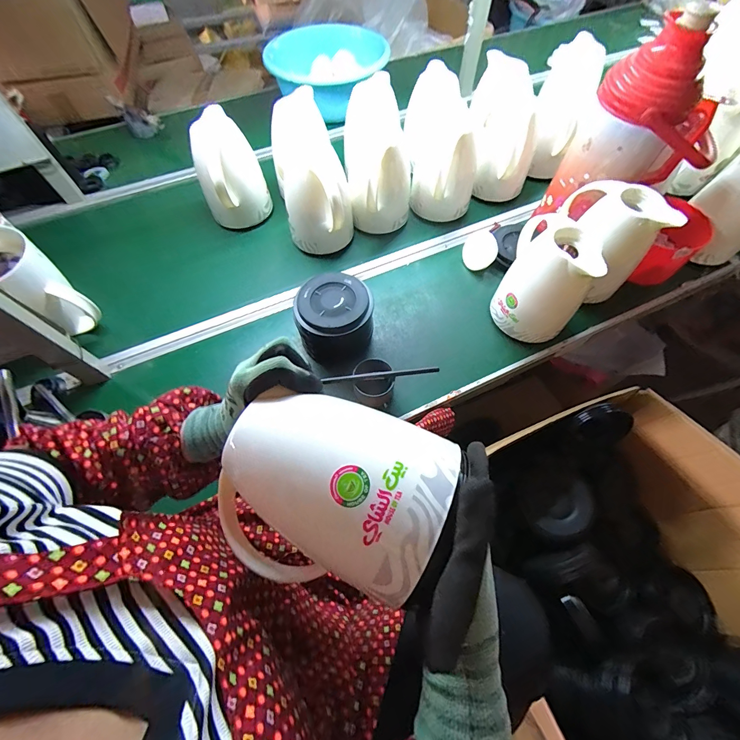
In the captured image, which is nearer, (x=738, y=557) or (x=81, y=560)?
(x=81, y=560)

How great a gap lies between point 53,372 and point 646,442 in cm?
124.3

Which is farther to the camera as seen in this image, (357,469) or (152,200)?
(152,200)

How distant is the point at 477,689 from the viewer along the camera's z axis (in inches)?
8.62

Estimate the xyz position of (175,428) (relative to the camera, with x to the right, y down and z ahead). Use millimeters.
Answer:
(-204, 61, 358)

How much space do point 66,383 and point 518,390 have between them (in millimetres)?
1162

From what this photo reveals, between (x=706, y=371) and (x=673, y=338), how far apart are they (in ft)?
0.696

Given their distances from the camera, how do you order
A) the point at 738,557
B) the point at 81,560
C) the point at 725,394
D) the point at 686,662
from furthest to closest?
1. the point at 725,394
2. the point at 738,557
3. the point at 686,662
4. the point at 81,560

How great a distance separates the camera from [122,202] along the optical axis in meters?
0.821

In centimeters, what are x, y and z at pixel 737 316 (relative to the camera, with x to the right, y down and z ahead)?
(156.8, -22.7, 145.6)

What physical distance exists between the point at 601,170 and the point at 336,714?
0.949 metres

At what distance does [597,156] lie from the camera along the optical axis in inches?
26.23

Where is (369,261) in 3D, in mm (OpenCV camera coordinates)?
(-2, -257, 813)

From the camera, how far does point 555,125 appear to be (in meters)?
0.852

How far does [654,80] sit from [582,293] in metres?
0.345

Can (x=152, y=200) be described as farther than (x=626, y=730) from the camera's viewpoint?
Yes

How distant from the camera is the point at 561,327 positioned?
675 mm

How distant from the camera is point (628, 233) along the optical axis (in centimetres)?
61.4

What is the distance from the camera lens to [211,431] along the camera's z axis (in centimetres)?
35.2

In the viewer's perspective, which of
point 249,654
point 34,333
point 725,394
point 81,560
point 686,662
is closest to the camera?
point 81,560

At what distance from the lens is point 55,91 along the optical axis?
0.836 m

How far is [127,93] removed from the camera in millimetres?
862

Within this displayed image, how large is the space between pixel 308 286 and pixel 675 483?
0.956 m
